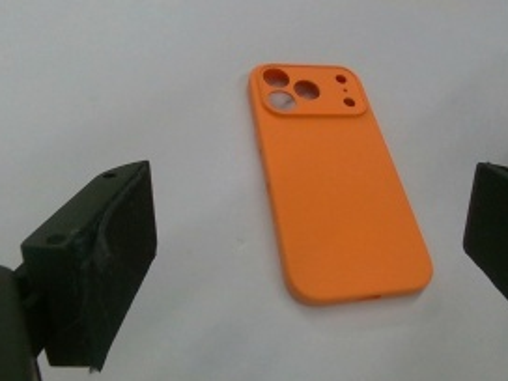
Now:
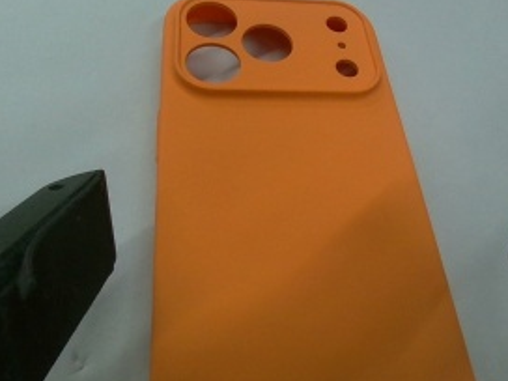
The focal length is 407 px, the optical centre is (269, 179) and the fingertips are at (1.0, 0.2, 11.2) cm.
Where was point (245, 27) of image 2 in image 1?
[294, 81]
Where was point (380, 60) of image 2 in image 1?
[365, 97]
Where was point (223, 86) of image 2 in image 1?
[287, 112]
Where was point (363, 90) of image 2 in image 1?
[359, 113]
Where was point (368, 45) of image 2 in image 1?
[359, 89]
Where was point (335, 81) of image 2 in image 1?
[344, 108]
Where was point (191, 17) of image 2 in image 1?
[265, 77]
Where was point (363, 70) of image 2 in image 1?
[357, 102]
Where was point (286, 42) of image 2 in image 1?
[316, 89]
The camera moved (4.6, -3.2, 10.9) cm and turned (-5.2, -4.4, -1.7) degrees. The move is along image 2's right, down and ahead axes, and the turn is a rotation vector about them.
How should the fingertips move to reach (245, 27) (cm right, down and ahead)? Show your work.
Same point in image 1: (294, 81)
Lens distortion: small
Corrected for the turn = (294, 81) rotated by (5.2, 4.4, 1.7) degrees = (330, 41)
Disparity in x = 330 - 245 = 85 px
Pixels from centre = 330 - 269 = 61 px
Depth = (focal length × move right - pixels from centre × move ahead) / disparity = (407 × 4.6 - 61 × 10.9) / 85 = (1872.2 - 664.9) / 85 = 1207.3 / 85 = 14.2 cm
Right of the camera = (x - centre x) × depth / focal length = (245 - 269) × 14.2 / 407 = -0.8 cm
Down from the camera = (y - centre y) × depth / focal length = (27 - 179) × 14.2 / 407 = -5.3 cm
Offset = (right, down, depth) - fingertips = (-0.8, -5.3, 14.2) - (1.0, 0.2, 11.2) = (-1.8, -5.5, 3.0) cm
Would closing now pinch that exact spot? no
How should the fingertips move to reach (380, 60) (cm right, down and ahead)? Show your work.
Same point in image 1: (365, 97)
Lens distortion: small, but the shift is too small to rely on once the turn is undone
Depth ≈ 13.9 cm
Right of the camera = (x - centre x) × depth / focal length = (380 - 269) × 13.9 / 407 = 3.8 cm
Down from the camera = (y - centre y) × depth / focal length = (60 - 179) × 13.9 / 407 = -4.1 cm
Offset = (right, down, depth) - fingertips = (3.8, -4.1, 13.9) - (1.0, 0.2, 11.2) = (2.8, -4.3, 2.7) cm
Would closing now pinch that exact spot? no
